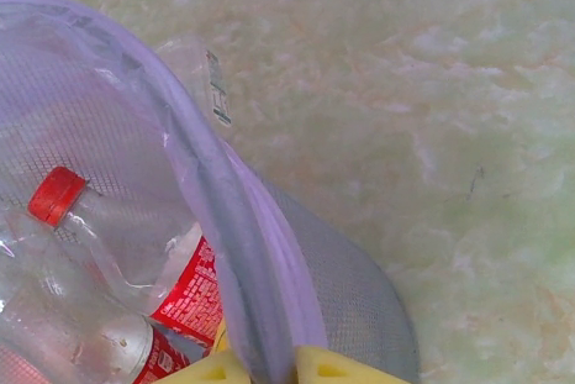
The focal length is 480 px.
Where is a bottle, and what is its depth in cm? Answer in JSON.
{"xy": [0, 277], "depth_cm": 25.0}
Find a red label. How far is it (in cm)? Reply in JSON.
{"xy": [190, 310], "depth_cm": 25.5}
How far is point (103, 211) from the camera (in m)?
0.27
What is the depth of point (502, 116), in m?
0.34
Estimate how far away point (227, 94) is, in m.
0.45
